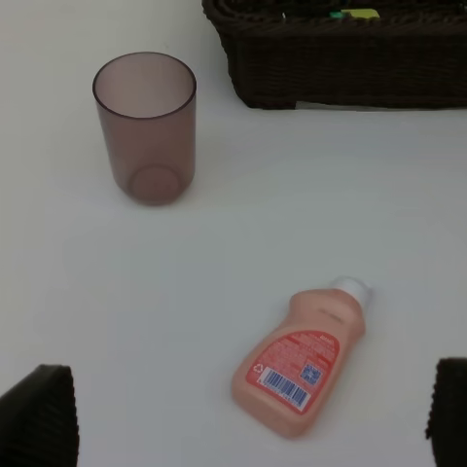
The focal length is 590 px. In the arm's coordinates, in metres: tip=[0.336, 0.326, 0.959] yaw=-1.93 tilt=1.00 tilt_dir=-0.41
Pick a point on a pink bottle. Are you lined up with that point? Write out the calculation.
Pink bottle: at (303, 358)
Spot straight below the gripper: below the picture
Offset right in the picture ≈ 0.055 m
Offset up in the picture ≈ 0.098 m
Picture right, in the arm's axes = (cos(yaw), sin(yaw)) = (cos(-1.93), sin(-1.93)) = (-0.352, -0.936)
Picture up, in the arm's axes = (-sin(yaw), cos(yaw)) = (0.936, -0.352)
Move = offset right · picture right + offset up · picture up = 0.055 · (-0.352, -0.936) + 0.098 · (0.936, -0.352) = (0.072, -0.086) m
Target = tip + move = (0.336, 0.326) + (0.072, -0.086) = (0.408, 0.240) m
Distance to move = √(0.072² + (-0.086)²) = 0.112 m
Lined up (within 0.02 m)? 0.112 ≥ 0.02, so no
